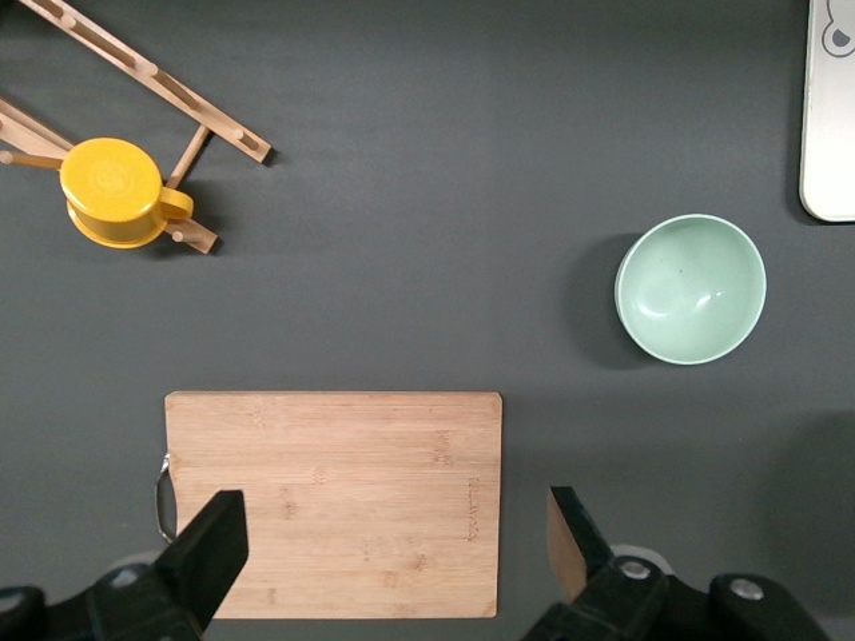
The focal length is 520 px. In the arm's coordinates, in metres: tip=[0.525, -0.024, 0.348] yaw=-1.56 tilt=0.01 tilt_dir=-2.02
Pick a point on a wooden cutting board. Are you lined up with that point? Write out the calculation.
Wooden cutting board: pixel (369, 488)
Where the gripper would land: (419, 356)
Error right in the picture ≈ -0.052 m
Error up in the picture ≈ -0.131 m
Picture right, in the arm's axes = (cos(yaw), sin(yaw)) = (cos(-1.56), sin(-1.56)) = (0.011, -1.000)
Picture up, in the arm's axes = (-sin(yaw), cos(yaw)) = (1.000, 0.011)
Move = error right × picture right + error up × picture up = -0.052 × (0.011, -1.000) + (-0.131) × (1.000, 0.011) = (-0.132, 0.051) m
Target = tip + move = (0.525, -0.024) + (-0.132, 0.051) = (0.393, 0.027) m
Distance to move = √((-0.132)² + 0.051²) = 0.142 m
Lined up (within 0.02 m)? 0.142 ≥ 0.02, so no
